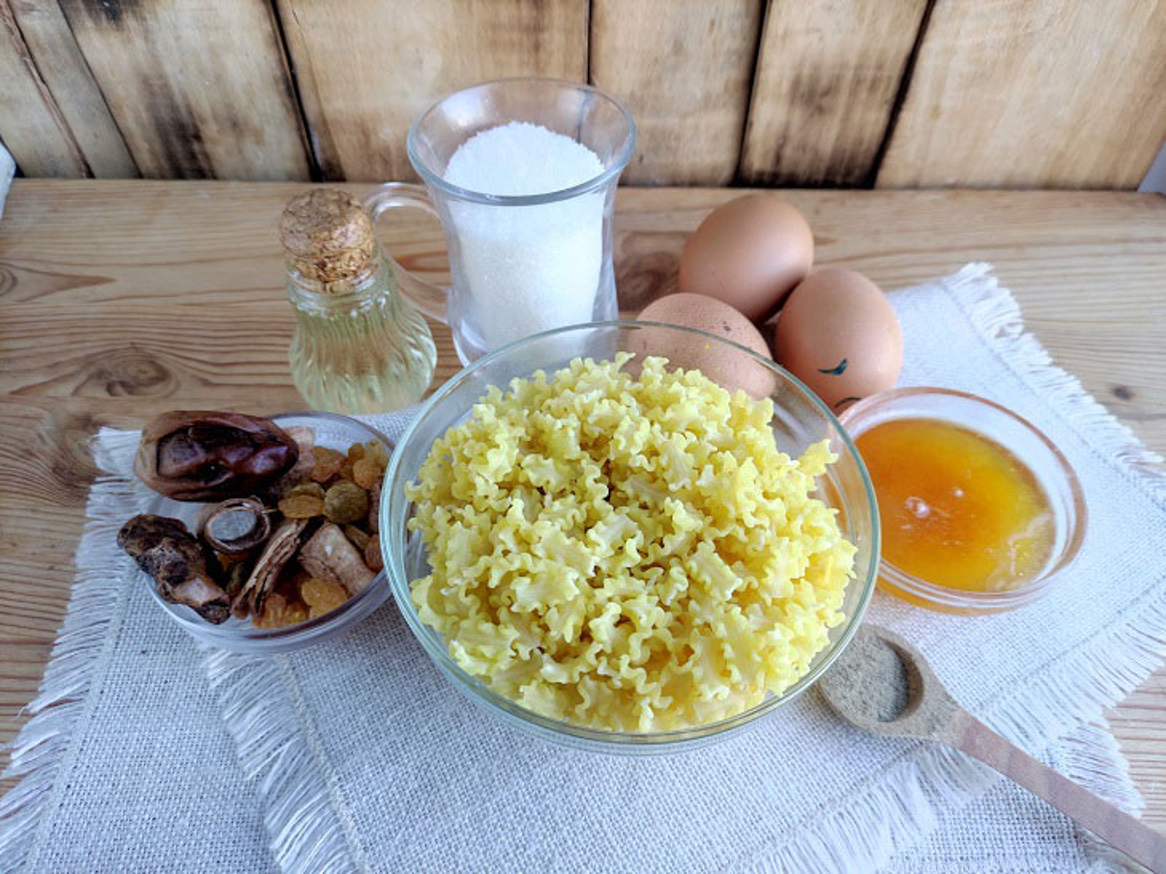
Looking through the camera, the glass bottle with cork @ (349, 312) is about 14.4 inches away.
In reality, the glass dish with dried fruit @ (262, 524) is 3.0 inches wide.
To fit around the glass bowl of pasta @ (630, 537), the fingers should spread 5.2 inches.
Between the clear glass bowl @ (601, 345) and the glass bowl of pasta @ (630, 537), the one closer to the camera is the glass bowl of pasta.
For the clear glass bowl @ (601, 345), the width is 6.0 inches.
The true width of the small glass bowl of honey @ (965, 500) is 3.4 inches.
